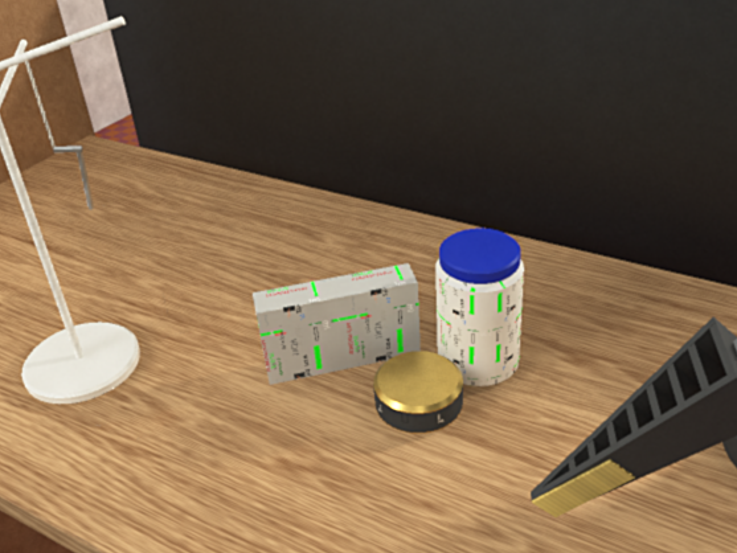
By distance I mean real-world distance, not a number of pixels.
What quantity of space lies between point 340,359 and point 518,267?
20.8 cm

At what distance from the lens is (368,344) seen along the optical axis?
0.823 m

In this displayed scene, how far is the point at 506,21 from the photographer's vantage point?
0.998 metres

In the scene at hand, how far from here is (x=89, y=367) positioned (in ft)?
2.768

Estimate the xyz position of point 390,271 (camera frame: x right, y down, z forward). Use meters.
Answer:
(0.023, -0.005, 0.810)

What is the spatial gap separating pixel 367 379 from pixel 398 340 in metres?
0.051

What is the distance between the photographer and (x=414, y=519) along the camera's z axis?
26.66 inches

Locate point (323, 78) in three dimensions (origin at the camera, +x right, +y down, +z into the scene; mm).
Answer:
(-66, -292, 1190)

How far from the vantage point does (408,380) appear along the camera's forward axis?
2.507 feet

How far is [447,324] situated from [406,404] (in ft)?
0.285

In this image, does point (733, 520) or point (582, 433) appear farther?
point (582, 433)

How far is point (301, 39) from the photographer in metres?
1.172

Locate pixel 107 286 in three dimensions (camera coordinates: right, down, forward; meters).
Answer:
(-0.319, 0.012, 0.987)

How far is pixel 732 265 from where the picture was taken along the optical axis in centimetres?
101.8

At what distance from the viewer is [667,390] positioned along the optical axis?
0.961 ft

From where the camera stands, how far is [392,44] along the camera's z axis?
3.604 feet

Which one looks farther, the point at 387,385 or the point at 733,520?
the point at 387,385

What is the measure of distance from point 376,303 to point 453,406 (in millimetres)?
127

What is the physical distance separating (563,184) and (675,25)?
253mm

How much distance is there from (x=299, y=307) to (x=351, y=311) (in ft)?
0.172
